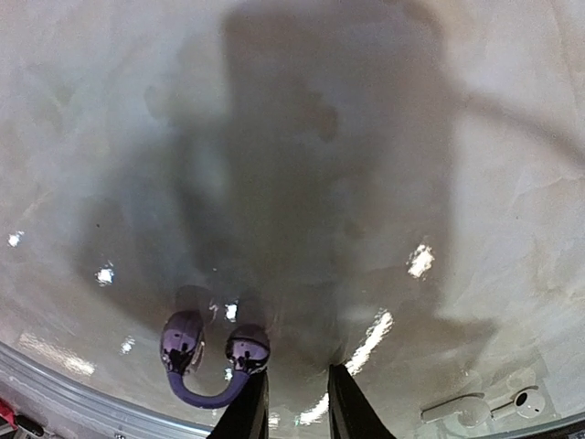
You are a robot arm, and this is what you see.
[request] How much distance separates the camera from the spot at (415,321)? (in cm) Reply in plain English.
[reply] 8.0 centimeters, roughly.
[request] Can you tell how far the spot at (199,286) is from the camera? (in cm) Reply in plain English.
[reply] 7.7 centimeters.
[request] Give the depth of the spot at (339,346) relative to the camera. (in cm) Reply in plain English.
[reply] I'd estimate 8.8 centimeters.
